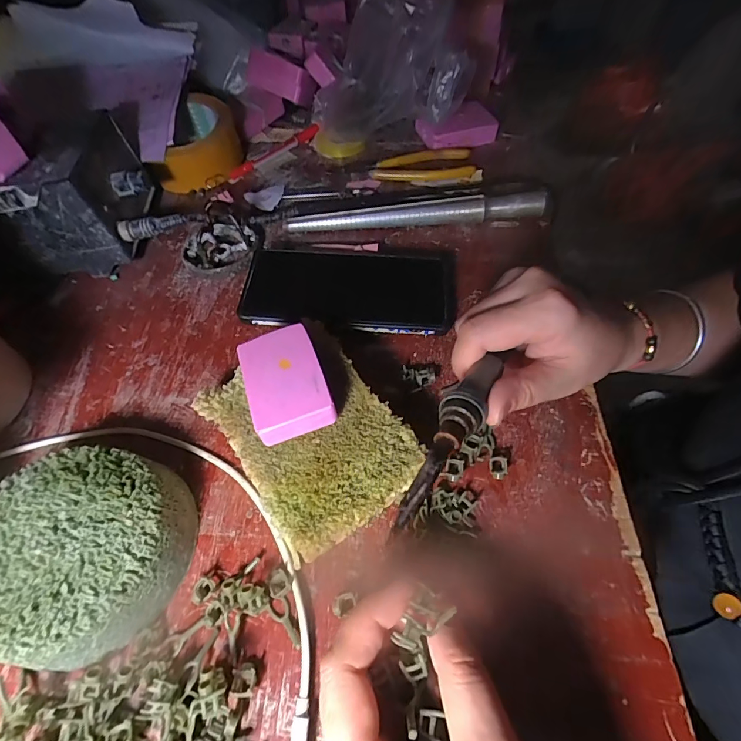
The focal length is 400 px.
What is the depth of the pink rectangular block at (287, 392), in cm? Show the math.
Endpoints: (265, 333), (302, 435)
Actual size ≈ 6.3 cm
Apparent size = √((302 - 265)² + (435 - 333)²) = 109 px
Depth = focal length × actual size / apparent size = 400 × 6.3 / 109 = 23.1 cm
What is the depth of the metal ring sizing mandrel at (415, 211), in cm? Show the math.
Endpoints: (287, 221), (547, 204)
Actual size ≈ 24.5 cm
Apparent size = √((547 - 287)² + (221 - 204)²) = 261 px
Depth = focal length × actual size / apparent size = 400 × 24.5 / 261 = 37.5 cm
